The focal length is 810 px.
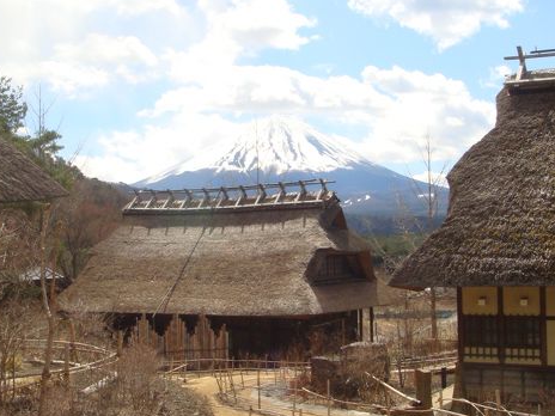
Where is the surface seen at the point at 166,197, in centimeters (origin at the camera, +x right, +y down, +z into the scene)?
(-451, -41, 3311)

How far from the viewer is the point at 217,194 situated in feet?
103

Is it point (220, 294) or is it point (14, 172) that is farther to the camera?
point (220, 294)

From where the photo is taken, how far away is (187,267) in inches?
1076

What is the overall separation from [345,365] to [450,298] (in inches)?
1159

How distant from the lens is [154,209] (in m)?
31.2

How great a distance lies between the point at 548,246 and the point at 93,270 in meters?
17.9

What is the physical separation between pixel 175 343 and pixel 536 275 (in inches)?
458

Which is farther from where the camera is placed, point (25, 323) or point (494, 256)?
point (494, 256)

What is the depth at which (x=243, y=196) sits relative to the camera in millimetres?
30335

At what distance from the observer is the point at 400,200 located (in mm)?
37998

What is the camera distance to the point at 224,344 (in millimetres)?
23304

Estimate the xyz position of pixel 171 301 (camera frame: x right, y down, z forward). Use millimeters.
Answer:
(-3336, 2958, 25663)

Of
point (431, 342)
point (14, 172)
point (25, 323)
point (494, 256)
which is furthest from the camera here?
point (431, 342)

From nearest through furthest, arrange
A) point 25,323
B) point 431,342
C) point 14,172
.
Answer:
point 25,323, point 14,172, point 431,342

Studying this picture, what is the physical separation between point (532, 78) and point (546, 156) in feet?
8.91

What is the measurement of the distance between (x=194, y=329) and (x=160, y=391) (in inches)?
560

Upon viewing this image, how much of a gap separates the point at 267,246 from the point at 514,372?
42.4 feet

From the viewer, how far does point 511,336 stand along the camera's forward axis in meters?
15.2

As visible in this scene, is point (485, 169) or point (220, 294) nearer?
point (485, 169)

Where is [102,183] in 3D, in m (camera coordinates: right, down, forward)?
(-12.05, -1.68, 55.72)

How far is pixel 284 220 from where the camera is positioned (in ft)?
91.7

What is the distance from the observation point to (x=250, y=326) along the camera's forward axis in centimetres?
2508
